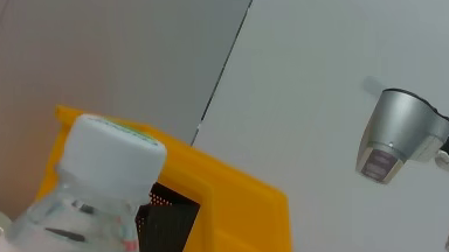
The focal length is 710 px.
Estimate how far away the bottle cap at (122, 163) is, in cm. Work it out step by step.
Physical size ≈ 3.0 cm
Endpoints: (67, 141), (157, 177)
Size in the image = √((157 − 67)² + (177 − 141)²) = 97 px
Depth = focal length × physical size ÷ size in the image = 710 × 3.0 ÷ 97 = 22.0 cm
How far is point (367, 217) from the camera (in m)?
0.895
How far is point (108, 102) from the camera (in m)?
0.772
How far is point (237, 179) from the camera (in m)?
0.680
